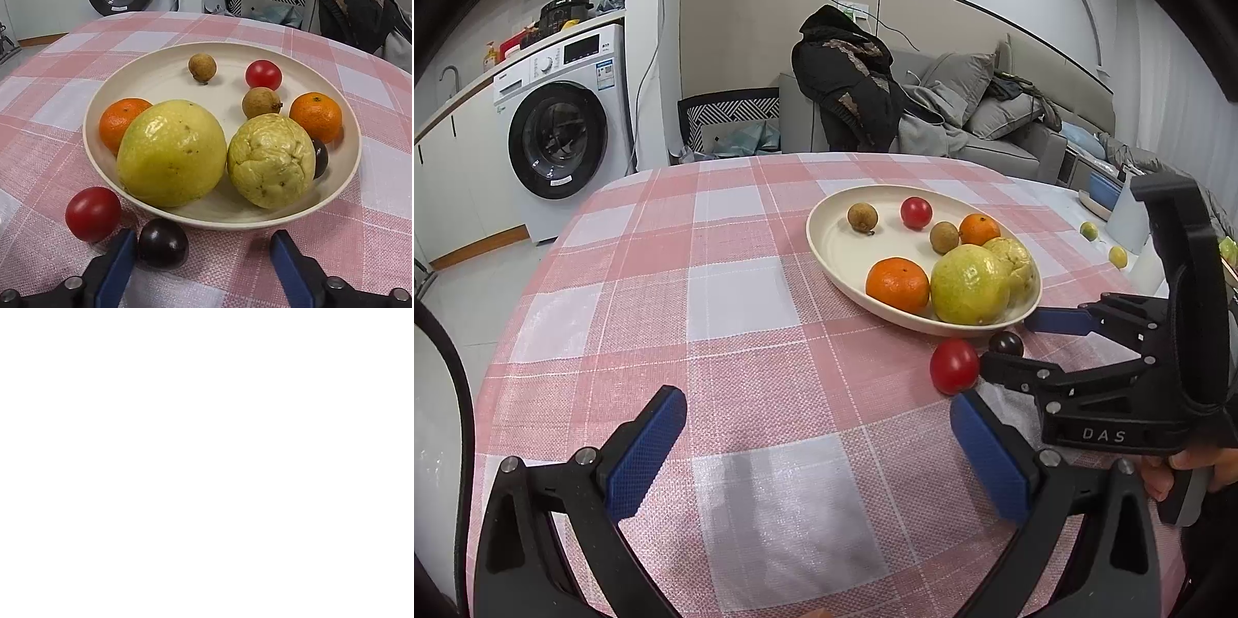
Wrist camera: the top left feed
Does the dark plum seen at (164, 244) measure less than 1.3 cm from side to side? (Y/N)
N
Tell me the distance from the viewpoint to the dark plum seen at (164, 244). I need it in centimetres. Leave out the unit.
10.4
